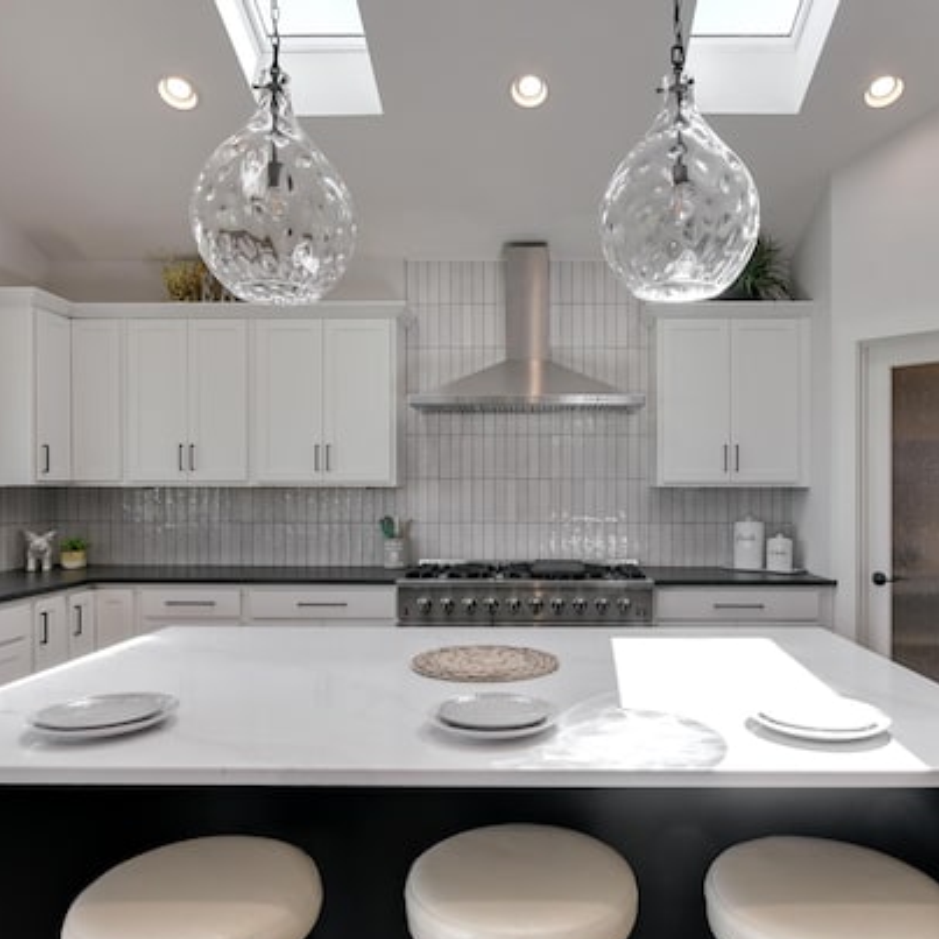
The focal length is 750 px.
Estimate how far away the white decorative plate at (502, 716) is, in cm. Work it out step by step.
Opposite edges: (433, 715), (555, 715)
Real span ≈ 22.8 cm
Apparent span = 555 − 433 = 122 px
Depth = focal length × real span ÷ apparent span = 750 × 22.8 ÷ 122 = 140.2 cm
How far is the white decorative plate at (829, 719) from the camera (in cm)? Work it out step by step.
Opposite edges: (749, 719), (891, 720)
Real span ≈ 25.9 cm
Apparent span = √((891 − 749)² + (720 − 719)²) = 142 px
Depth = focal length × real span ÷ apparent span = 750 × 25.9 ÷ 142 = 136.8 cm
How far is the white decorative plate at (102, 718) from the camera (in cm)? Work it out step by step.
Opposite edges: (29, 722), (174, 710)
Real span ≈ 27.2 cm
Apparent span = √((174 − 29)² + (722 − 710)²) = 145 px
Depth = focal length × real span ÷ apparent span = 750 × 27.2 ÷ 145 = 140.7 cm
